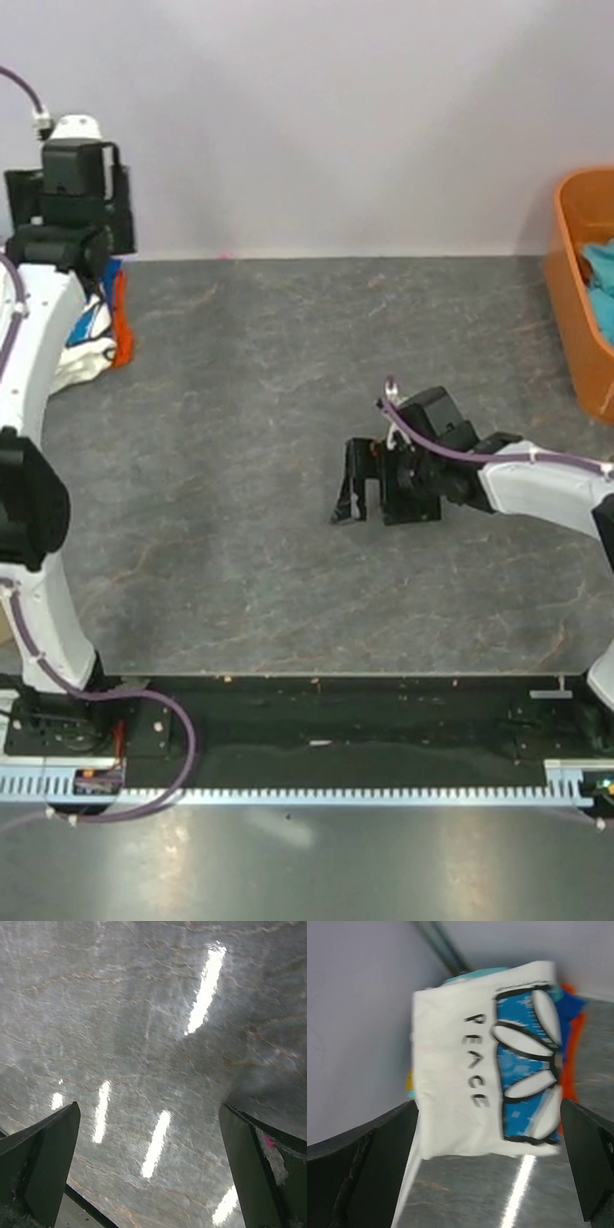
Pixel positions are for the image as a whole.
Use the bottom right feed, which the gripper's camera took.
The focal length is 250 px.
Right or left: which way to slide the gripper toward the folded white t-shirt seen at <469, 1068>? left
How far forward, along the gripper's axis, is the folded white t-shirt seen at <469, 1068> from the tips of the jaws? ~160 millimetres
